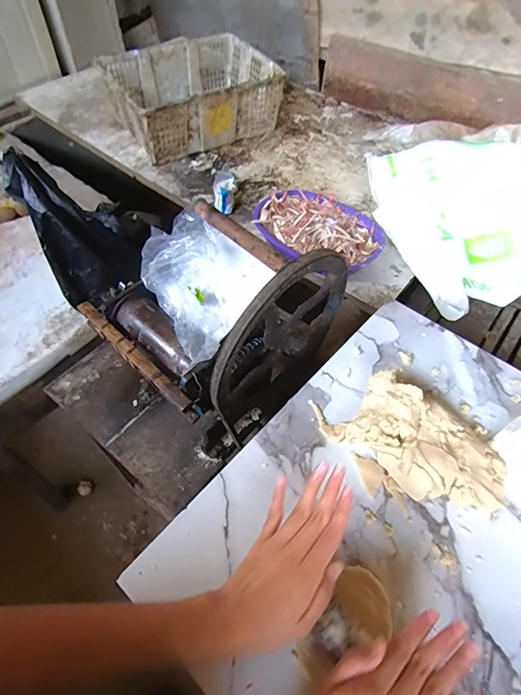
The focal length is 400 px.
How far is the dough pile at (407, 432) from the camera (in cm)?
43.0
